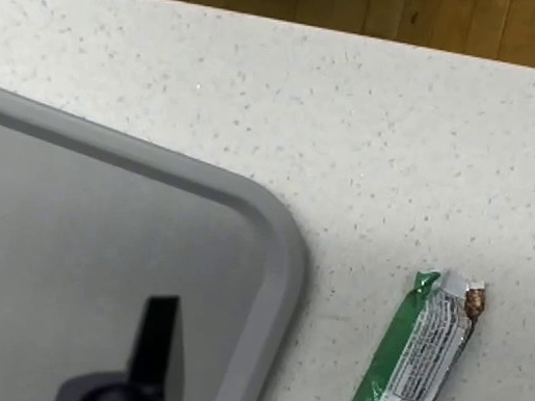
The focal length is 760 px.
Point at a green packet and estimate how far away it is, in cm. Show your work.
Position in the image: (405, 376)
Edge pixels: (373, 356), (440, 390)
Apparent span = √((440 − 373)² + (390 − 356)²) = 75 px
Actual span ≈ 4.2 cm
Depth = focal length × actual span / apparent span = 760 × 4.2 / 75 = 42.6 cm
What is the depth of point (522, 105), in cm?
42.5
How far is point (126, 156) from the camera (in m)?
0.40
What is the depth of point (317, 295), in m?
0.44
